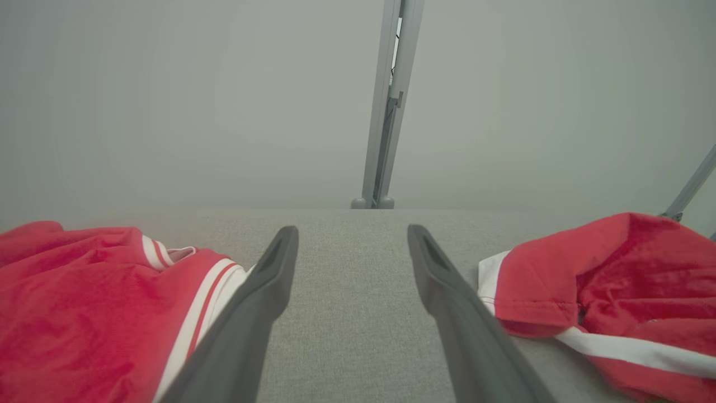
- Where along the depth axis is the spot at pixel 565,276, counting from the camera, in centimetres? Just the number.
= 22.4
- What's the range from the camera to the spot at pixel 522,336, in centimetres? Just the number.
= 23.7
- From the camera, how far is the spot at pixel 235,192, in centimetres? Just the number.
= 67.0
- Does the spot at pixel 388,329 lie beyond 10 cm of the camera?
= yep
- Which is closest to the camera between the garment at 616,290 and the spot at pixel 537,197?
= garment at 616,290
